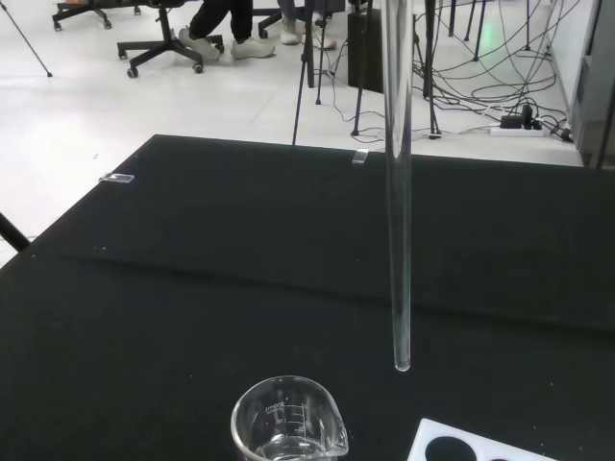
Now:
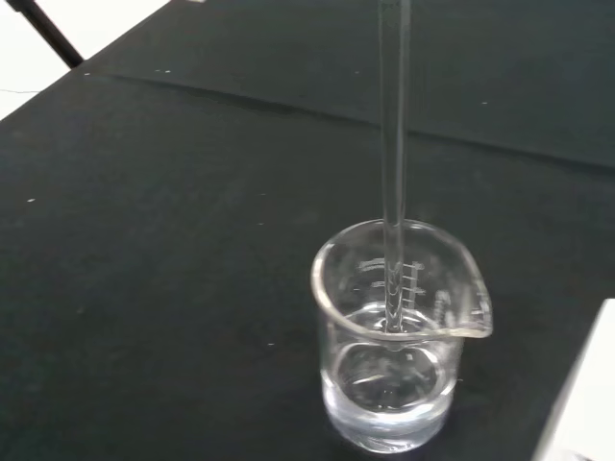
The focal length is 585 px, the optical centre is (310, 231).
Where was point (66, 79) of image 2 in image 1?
[15, 262]
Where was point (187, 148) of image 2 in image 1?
[126, 316]
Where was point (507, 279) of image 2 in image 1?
[377, 402]
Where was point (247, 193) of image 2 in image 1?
[178, 351]
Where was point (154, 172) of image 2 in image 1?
[99, 340]
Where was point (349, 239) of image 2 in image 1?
[253, 394]
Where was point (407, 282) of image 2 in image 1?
[300, 418]
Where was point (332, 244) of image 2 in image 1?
[242, 400]
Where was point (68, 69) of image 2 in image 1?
[16, 252]
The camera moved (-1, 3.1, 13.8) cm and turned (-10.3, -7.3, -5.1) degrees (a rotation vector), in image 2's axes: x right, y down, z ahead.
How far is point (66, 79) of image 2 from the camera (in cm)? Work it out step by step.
In image 1: (15, 262)
Lens distortion: small
Corrected for the turn = (15, 262) rotated by (10.3, 7.3, 5.1) degrees = (104, 135)
Parallax in y = 135 - 79 = 56 px
Pixels from centre = 135 - 231 = -96 px
Depth = (focal length · move down - pixels from centre · move ahead) / parallax = (585 · 3.1 - (-96) · 13.8) / 56 = (1813.5 - (-1324.8)) / 56 = 3138.3 / 56 = 56.0 cm
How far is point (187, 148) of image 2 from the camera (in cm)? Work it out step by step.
In image 1: (126, 316)
Lens distortion: small
Corrected for the turn = (126, 316) rotated by (10.3, 7.3, 5.1) degrees = (204, 196)
Parallax in y = 196 - 148 = 48 px
Pixels from centre = 196 - 231 = -35 px
Depth = (focal length · move down - pixels from centre · move ahead) / parallax = (585 · 3.1 - (-35) · 13.8) / 48 = (1813.5 - (-483)) / 48 = 2296.5 / 48 = 47.8 cm
